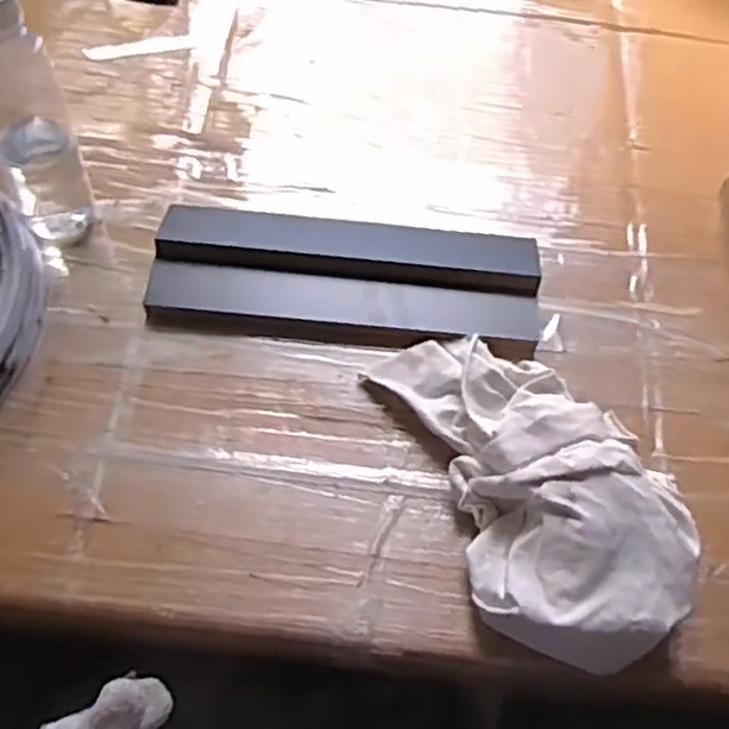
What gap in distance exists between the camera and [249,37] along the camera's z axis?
73.5 cm

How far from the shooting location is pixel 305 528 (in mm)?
488

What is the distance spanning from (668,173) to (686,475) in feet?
0.925

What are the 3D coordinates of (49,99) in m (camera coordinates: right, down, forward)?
(-0.214, -0.180, 0.529)

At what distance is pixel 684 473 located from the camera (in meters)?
0.526

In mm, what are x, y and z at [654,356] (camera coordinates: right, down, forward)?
(212, -6, 573)

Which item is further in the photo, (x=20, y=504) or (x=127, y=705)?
(x=20, y=504)

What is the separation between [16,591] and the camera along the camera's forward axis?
1.525 ft

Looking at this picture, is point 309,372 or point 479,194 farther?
point 479,194

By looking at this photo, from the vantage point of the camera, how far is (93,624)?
0.460 meters

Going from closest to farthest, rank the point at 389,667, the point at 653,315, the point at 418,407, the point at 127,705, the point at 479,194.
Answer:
the point at 127,705 < the point at 389,667 < the point at 418,407 < the point at 653,315 < the point at 479,194

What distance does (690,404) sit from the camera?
556 mm

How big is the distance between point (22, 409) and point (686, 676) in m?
0.457

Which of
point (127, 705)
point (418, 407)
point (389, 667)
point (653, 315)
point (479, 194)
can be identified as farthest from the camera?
point (479, 194)

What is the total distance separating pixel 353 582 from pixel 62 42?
1.841 ft

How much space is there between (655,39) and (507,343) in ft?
1.292

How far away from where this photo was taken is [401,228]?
63.2cm

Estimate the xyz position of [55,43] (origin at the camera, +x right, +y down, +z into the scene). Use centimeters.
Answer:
(-28.2, -29.2, 71.2)

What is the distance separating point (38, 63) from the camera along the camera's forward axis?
507 mm

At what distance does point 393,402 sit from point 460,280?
0.114m

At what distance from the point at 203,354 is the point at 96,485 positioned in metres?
0.117

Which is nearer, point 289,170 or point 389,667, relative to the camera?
point 389,667

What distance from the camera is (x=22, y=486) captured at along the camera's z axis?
0.493 meters
